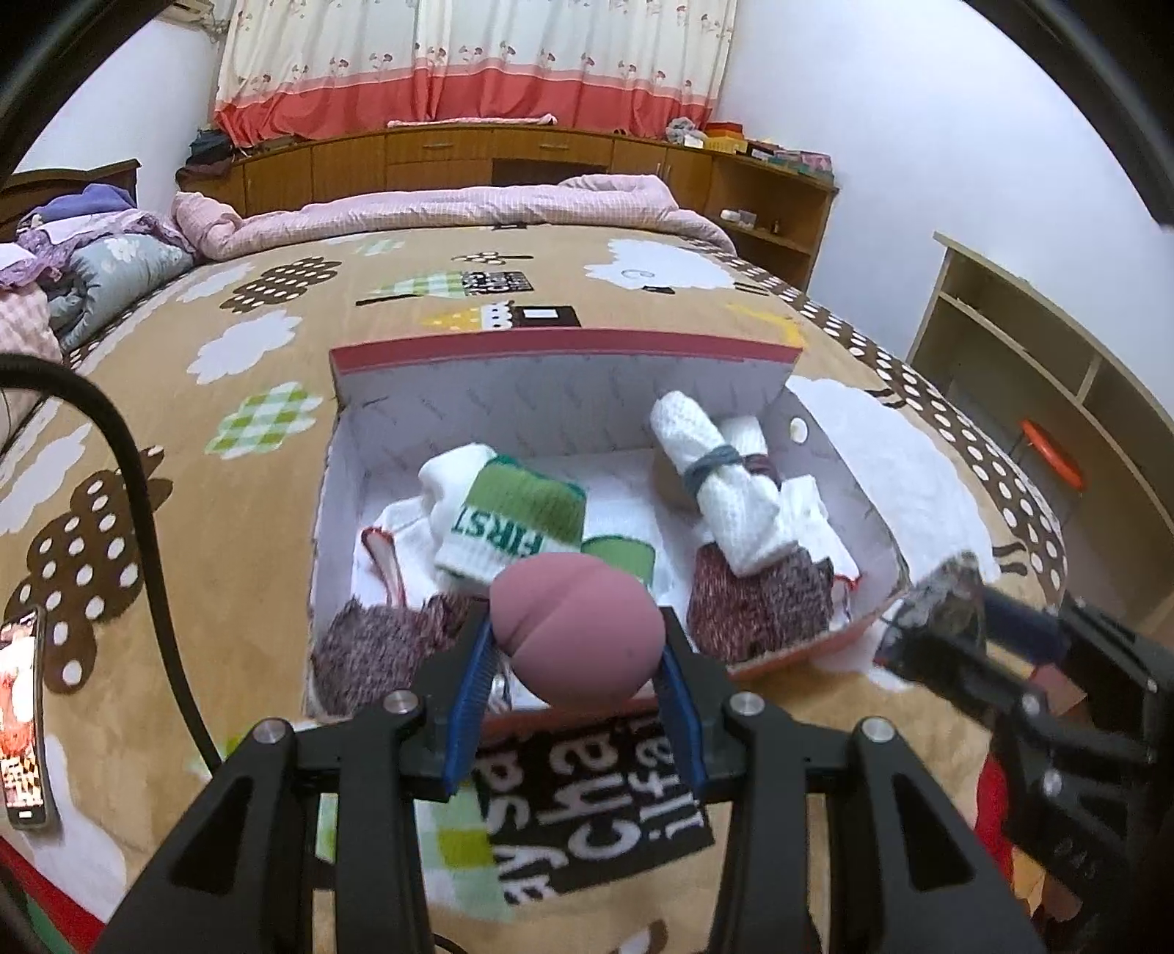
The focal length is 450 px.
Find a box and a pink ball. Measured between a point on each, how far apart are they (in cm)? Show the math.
Box: pixel (527, 392), depth ≈ 24.2 cm
Pink ball: pixel (580, 627), depth ≈ 9.4 cm
Offset across the image ≈ 9.1 cm
Depth offset = 24.2 - 9.4 = 14.8 cm
Total distance = √(offset across the image² + depth offset²) = √(9.1² + 14.8²) = 17.4 cm
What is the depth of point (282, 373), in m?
0.370
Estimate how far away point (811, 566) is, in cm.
17.5
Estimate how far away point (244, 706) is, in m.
0.152
